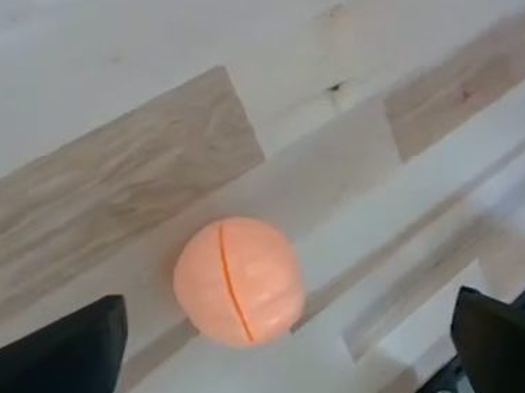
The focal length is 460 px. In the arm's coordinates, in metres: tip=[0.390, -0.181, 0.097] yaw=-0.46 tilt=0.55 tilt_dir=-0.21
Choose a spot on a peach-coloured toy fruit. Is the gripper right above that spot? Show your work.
Peach-coloured toy fruit: pixel (237, 282)
Spot straight below the gripper: (150, 235)
Error right in the image: about 0.017 m
Error up in the image: about -0.010 m
Image right, in the arm's axes = (cos(yaw), sin(yaw)) = (cos(-0.46), sin(-0.46)) = (0.896, -0.444)
Image up, in the arm's axes = (-sin(yaw), cos(yaw)) = (0.444, 0.896)
Move = error right * image right + error up * image up = 0.017 * (0.896, -0.444) + (-0.010) * (0.444, 0.896) = (0.011, -0.017) m
New position = tip + move = (0.390, -0.181) + (0.011, -0.017) = (0.401, -0.198) m
Length of the move = sqrt(0.011^2 + (-0.017)^2) = 0.02025 m
Lined up (within 0.02 m)? 0.02025 >= 0.02, so no
